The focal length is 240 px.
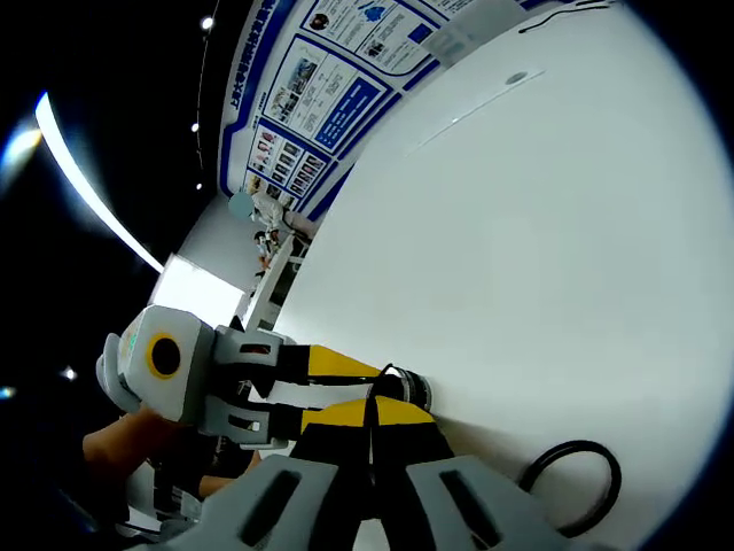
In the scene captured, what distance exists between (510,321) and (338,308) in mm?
228

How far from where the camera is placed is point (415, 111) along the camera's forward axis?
0.561 m

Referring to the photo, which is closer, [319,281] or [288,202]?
[319,281]

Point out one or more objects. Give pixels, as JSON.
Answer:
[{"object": "rubber ring", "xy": [396, 374]}, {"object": "loose black ring", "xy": [574, 443]}]

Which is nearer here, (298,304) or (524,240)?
(524,240)

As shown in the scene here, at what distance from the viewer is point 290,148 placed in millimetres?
2526

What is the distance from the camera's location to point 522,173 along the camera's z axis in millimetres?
143

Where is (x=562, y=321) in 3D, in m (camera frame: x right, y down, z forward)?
(0.086, 0.017, 0.084)

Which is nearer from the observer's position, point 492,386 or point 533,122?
point 492,386

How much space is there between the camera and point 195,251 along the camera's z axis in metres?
3.447

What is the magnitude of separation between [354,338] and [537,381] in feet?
0.584

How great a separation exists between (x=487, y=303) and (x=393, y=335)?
0.271 feet

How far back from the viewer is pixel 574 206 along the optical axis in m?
0.098

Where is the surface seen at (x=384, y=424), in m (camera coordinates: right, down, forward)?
(0.005, 0.052, 0.080)

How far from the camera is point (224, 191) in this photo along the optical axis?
3.661m

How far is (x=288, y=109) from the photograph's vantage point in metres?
1.970

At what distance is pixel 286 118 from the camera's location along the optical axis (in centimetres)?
209.1

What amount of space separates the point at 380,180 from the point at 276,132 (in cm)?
267.8
